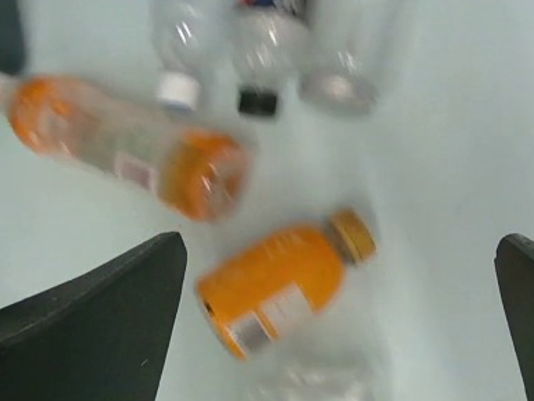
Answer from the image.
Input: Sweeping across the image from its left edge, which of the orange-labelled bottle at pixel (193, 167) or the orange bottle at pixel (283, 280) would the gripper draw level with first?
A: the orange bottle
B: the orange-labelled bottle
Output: B: the orange-labelled bottle
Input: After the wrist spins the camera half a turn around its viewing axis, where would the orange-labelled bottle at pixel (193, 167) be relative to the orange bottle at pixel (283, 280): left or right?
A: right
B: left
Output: A: right
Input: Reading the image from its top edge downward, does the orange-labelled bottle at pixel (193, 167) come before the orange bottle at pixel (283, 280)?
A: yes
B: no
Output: A: yes
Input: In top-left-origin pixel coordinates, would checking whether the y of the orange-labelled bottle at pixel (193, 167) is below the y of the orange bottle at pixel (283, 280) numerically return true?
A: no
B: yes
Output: B: yes
